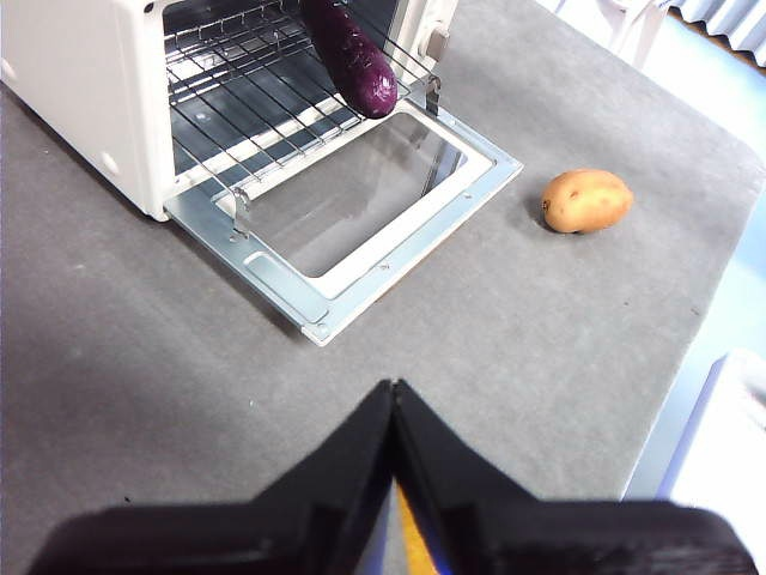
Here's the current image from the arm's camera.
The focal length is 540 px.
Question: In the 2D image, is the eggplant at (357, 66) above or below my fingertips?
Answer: above

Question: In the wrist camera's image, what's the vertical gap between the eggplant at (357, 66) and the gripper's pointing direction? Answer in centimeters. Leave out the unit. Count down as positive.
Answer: -8.4

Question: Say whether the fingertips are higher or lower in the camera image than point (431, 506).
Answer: higher

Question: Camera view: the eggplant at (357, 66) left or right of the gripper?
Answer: left

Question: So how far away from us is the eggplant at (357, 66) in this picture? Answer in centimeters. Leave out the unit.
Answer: 42.2

